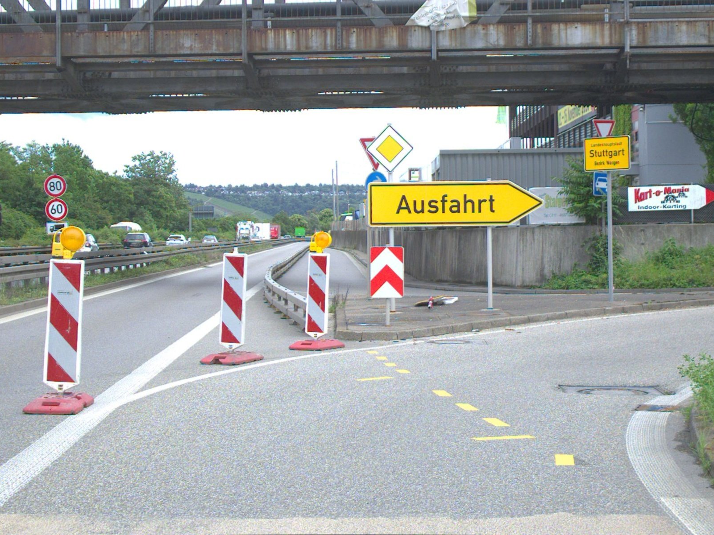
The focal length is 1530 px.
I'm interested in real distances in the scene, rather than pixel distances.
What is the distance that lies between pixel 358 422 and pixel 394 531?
462 cm

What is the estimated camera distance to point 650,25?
3979cm

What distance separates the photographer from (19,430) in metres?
11.8

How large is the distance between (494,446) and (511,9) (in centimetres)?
3258

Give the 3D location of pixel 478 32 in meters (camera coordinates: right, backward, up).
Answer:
(3.19, -40.10, 6.12)

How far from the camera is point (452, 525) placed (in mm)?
8220

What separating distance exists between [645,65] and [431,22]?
762cm

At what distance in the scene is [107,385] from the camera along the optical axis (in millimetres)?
15024

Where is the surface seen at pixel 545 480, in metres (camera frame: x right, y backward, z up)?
(1.18, -9.65, -1.33)

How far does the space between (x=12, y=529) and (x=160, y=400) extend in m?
5.83

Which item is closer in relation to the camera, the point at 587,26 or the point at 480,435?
the point at 480,435

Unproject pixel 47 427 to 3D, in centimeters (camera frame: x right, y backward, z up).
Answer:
(-243, -1202, -125)

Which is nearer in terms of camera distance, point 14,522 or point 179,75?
point 14,522

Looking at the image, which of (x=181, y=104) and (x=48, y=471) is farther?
(x=181, y=104)

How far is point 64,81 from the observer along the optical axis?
43.5 m

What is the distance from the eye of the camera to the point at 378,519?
27.2ft

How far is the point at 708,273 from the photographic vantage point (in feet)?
122

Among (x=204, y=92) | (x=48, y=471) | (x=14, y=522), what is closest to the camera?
(x=14, y=522)

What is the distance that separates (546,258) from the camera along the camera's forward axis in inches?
1626

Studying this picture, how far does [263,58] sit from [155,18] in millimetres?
4102

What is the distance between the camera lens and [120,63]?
4243cm

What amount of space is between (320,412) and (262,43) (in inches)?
1119

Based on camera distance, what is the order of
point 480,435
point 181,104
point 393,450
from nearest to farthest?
point 393,450, point 480,435, point 181,104
